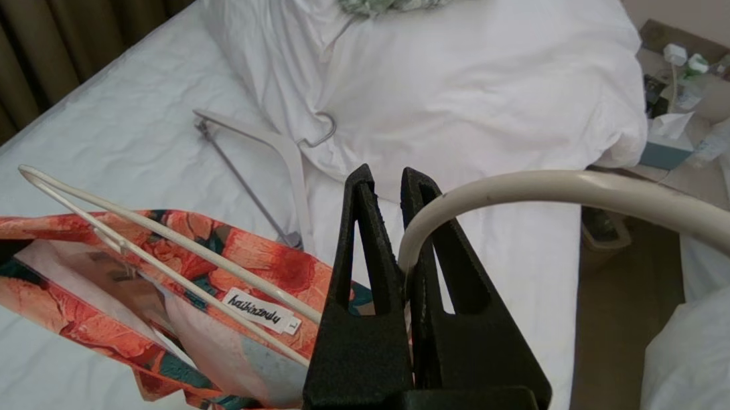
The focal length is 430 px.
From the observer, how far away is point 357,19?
825mm

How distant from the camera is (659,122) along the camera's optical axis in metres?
1.29

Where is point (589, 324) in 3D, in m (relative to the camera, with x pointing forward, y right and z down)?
(1.503, 0.779, 0.415)

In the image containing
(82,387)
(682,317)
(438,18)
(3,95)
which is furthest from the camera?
(3,95)

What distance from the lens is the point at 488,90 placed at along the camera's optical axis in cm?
85.5

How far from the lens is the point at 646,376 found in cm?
109.0

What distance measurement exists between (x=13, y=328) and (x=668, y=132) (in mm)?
1637

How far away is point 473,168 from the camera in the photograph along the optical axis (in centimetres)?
89.1

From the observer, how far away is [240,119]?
1.00m

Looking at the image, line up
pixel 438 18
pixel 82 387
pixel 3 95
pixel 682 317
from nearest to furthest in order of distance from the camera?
1. pixel 82 387
2. pixel 438 18
3. pixel 682 317
4. pixel 3 95

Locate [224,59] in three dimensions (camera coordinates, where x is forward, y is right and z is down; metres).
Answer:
(1.095, -0.360, -0.375)

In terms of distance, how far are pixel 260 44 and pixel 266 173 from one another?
30.2 centimetres

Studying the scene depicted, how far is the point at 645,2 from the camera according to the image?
4.422 ft

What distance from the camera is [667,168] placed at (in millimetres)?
1342

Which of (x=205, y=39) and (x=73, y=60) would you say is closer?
(x=205, y=39)

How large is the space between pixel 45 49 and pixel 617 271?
2.18 meters

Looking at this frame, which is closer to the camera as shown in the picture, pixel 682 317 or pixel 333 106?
pixel 333 106

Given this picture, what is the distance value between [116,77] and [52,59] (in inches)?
25.76

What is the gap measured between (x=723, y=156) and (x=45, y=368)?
1844mm

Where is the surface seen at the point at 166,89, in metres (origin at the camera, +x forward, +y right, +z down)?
(1.004, -0.468, -0.273)

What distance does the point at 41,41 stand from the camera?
53.31 inches

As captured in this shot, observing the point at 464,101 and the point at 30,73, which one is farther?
the point at 30,73

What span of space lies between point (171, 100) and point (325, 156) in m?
0.40
